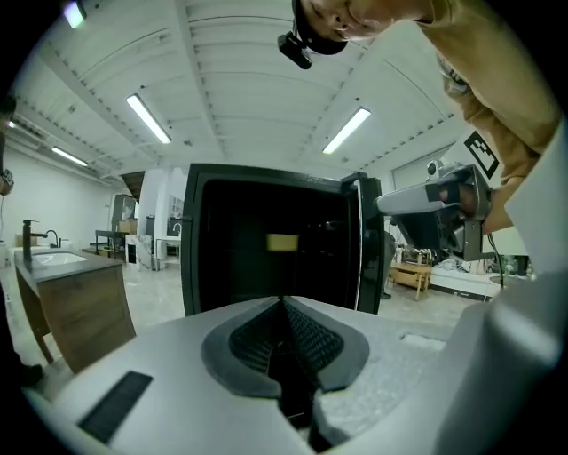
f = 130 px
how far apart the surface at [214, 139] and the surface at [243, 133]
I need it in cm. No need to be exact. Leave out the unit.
58
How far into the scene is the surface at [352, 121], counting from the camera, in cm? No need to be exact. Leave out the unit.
149
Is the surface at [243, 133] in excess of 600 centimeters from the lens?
no
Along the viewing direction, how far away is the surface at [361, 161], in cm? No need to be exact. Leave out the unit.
310
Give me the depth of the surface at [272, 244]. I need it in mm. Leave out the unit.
408
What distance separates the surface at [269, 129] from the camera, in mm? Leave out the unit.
2218
